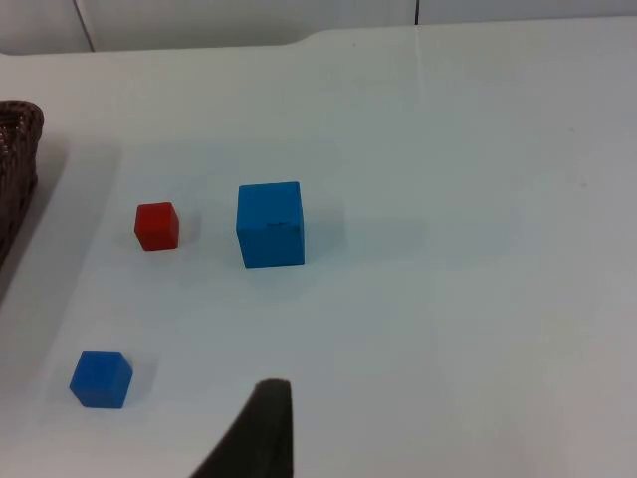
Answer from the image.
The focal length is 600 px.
Is the spot at pixel (262,342) more than 0.26 m from where the picture was taken?
Answer:
Yes
State how much farther from the camera the spot at pixel (410,266) is than the spot at pixel (186,408).
Answer:
0.069 m, approximately.
Tell me whether the spot at pixel (144,400) is closer to the camera than the spot at pixel (99,115).
Answer:
Yes
